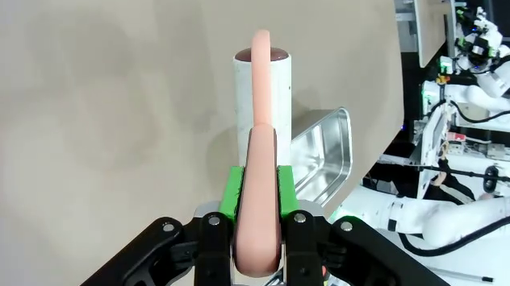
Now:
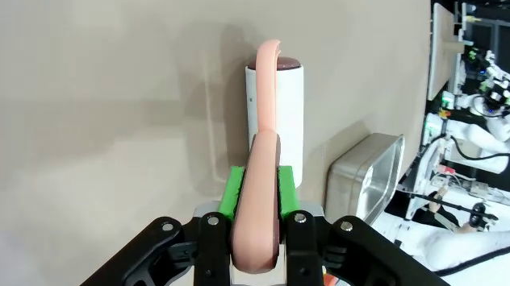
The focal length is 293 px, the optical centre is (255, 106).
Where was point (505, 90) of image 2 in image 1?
[489, 42]
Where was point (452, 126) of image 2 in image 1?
[450, 91]
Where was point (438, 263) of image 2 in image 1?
[436, 239]
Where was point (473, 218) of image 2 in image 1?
[487, 183]
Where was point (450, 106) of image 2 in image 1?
[449, 71]
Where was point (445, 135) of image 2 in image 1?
[444, 101]
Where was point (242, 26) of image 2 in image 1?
[87, 31]
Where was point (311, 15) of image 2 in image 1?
[179, 2]
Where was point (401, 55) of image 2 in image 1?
[345, 23]
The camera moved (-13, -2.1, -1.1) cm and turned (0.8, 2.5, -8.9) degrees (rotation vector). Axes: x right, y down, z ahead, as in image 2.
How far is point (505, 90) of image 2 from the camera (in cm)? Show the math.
Match in image 1: (489, 42)
Lens distortion: too large to triangulate
Depth by eye ≈ 70.8 cm
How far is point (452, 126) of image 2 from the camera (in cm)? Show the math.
Match in image 1: (450, 91)
Lens distortion: too large to triangulate
Depth by eye ≈ 154.0 cm
